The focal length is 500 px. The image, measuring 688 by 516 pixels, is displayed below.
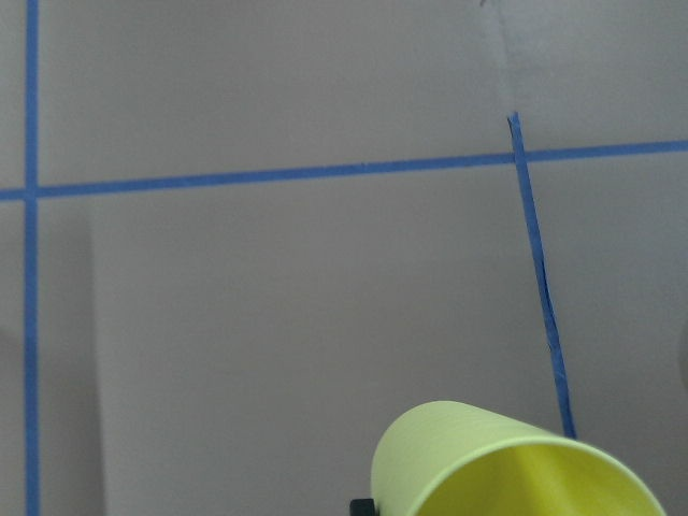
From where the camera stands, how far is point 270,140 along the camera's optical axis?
0.41 meters

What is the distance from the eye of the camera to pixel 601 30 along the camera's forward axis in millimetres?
454

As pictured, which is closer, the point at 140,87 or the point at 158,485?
the point at 158,485

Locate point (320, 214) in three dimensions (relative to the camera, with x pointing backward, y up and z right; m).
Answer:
(-0.406, 0.038, -0.019)

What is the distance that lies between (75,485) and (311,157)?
0.30m

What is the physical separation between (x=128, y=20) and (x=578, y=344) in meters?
0.46

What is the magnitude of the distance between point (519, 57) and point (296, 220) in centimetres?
24.8

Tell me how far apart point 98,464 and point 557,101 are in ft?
1.54

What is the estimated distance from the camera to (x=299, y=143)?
0.42m

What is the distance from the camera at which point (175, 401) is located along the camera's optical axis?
0.37 m

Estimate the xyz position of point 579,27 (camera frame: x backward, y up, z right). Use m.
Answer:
(-0.453, 0.212, 0.214)

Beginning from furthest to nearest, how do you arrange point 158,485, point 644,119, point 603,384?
1. point 644,119
2. point 603,384
3. point 158,485

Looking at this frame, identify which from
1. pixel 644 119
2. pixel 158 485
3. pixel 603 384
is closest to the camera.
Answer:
pixel 158 485

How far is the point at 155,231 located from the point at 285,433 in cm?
18.6

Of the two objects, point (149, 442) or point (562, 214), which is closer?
point (149, 442)

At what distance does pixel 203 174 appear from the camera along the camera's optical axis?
40.6 centimetres

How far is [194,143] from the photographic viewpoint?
16.15 inches

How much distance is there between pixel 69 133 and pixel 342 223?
0.765ft

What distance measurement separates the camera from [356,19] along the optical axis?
44.0 cm

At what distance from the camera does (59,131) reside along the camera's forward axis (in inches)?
15.94

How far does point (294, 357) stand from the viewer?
384 mm

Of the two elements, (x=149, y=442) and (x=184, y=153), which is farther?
(x=184, y=153)

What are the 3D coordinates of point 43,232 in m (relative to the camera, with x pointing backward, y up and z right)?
(-0.389, 0.022, -0.235)
